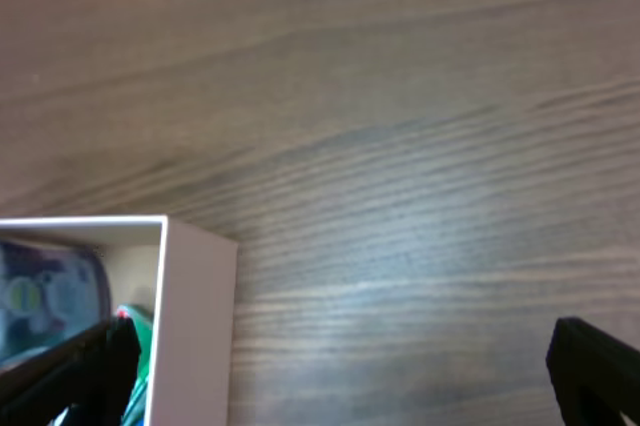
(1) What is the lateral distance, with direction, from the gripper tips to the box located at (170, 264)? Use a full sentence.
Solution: The off-center distance of the box located at (170, 264) from the gripper centerline is 9.2 cm left.
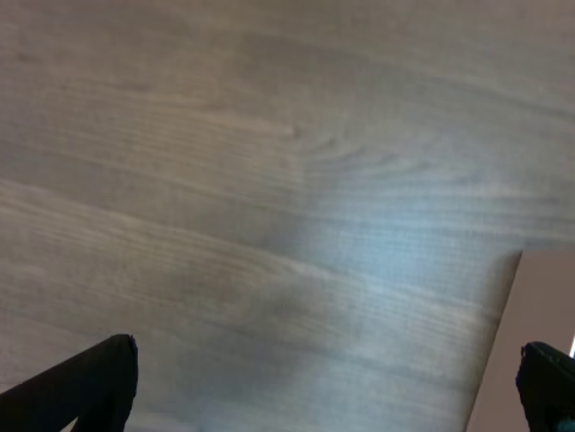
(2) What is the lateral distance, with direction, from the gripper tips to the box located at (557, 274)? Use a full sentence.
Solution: The off-center distance of the box located at (557, 274) from the gripper centerline is 18.1 cm right.
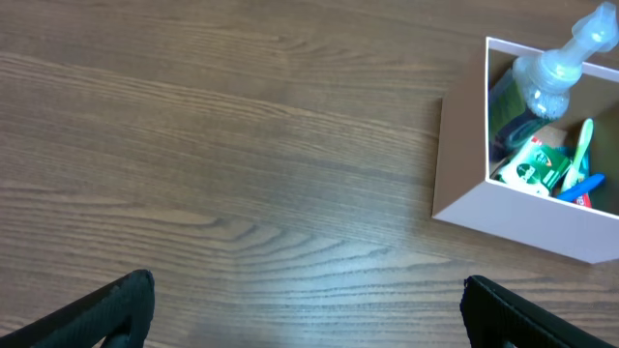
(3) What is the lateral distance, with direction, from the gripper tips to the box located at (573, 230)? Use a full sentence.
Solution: The off-center distance of the box located at (573, 230) from the gripper centerline is 24.9 cm right.
